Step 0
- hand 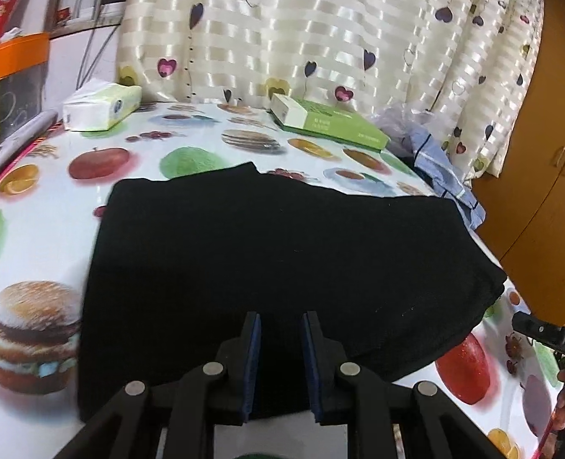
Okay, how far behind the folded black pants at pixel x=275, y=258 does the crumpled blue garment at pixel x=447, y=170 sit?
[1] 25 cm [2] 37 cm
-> 2
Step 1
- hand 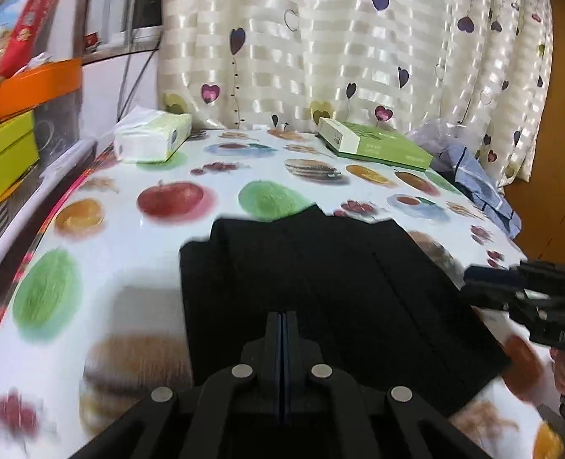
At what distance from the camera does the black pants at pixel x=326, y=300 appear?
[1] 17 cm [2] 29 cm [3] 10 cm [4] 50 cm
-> 1
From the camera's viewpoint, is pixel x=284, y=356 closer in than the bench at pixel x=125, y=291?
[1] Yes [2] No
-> 1
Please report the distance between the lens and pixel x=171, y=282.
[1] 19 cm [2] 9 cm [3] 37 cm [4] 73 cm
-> 1
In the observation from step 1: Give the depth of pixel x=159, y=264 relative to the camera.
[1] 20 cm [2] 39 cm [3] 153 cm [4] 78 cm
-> 1
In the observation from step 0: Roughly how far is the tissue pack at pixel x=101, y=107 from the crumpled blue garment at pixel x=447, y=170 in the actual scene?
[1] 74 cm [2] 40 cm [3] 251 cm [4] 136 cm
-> 1
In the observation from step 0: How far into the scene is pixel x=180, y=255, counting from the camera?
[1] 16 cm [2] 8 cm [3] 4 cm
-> 1
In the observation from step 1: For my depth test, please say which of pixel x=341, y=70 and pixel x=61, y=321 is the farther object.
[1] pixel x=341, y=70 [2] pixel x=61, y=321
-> 1
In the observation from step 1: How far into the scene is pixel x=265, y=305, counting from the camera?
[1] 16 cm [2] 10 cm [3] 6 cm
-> 1
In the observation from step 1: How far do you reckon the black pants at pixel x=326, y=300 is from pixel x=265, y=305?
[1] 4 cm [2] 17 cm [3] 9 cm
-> 1
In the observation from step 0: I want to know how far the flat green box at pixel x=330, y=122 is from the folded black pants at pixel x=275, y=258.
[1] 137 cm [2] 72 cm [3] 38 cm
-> 3
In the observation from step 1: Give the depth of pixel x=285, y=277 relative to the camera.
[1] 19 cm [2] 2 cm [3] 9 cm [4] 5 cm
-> 1
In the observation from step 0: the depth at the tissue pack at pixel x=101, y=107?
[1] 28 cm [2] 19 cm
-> 1
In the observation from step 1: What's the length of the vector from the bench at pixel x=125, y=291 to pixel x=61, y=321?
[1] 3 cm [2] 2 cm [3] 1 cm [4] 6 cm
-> 4
